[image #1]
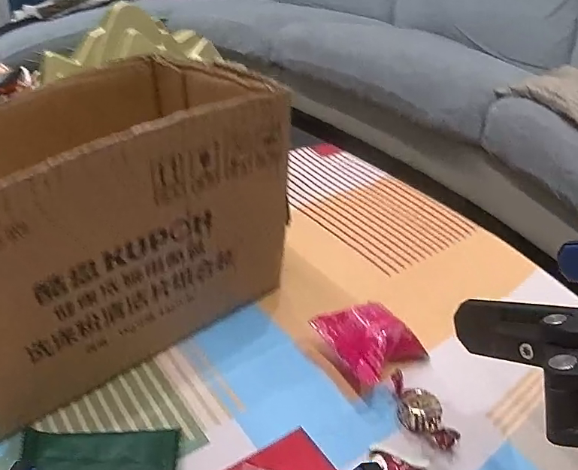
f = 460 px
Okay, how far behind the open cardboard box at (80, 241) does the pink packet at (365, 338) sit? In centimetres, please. 6.3 cm
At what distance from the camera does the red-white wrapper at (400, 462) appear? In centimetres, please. 21.1 cm
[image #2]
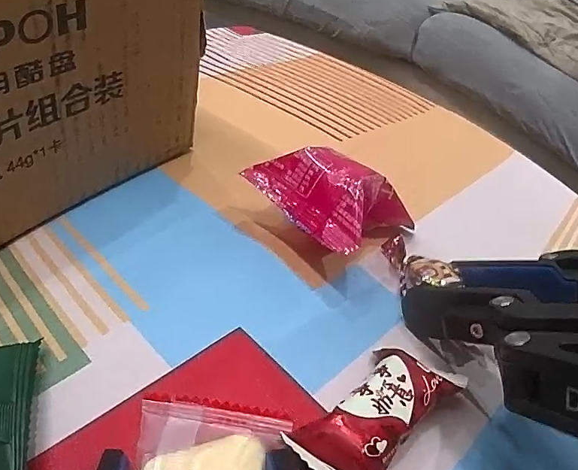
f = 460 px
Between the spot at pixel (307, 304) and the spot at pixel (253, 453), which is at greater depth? the spot at pixel (307, 304)
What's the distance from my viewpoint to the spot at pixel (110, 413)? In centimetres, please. 12.6 cm
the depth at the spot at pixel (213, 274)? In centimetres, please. 17.9 cm
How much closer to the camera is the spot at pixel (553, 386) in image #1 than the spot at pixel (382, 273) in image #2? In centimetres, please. 11.0 cm
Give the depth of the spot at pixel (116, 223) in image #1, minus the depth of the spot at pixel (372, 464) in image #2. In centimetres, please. 10.1 cm
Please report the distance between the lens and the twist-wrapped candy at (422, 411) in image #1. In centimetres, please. 24.0 cm
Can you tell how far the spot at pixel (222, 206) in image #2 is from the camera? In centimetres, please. 21.2 cm
